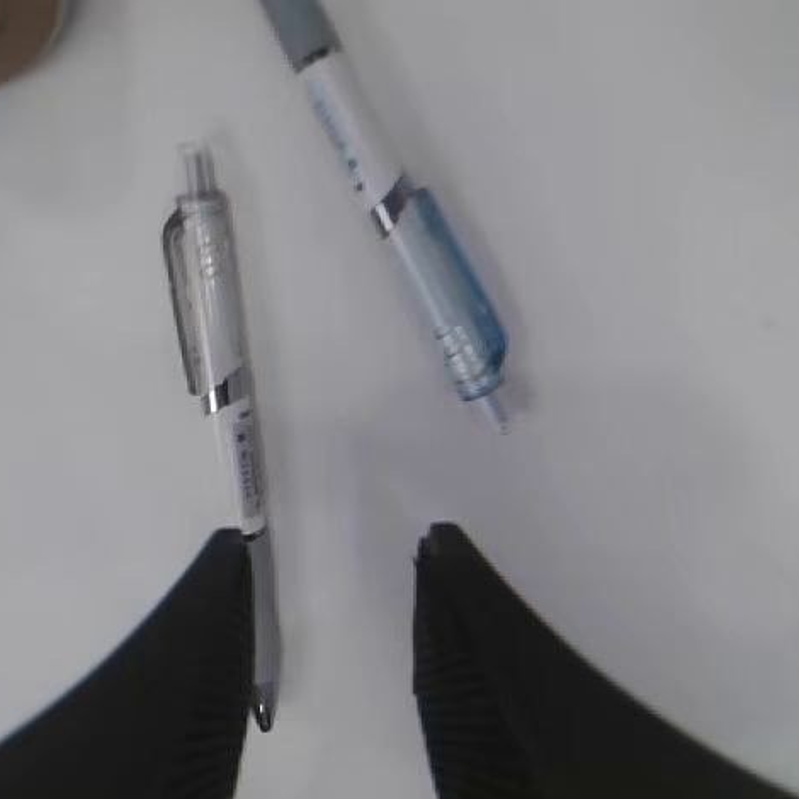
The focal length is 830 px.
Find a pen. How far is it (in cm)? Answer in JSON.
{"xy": [424, 247], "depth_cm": 19.1}
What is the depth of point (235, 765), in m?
0.101
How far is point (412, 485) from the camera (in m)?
0.211
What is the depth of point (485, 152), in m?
0.194
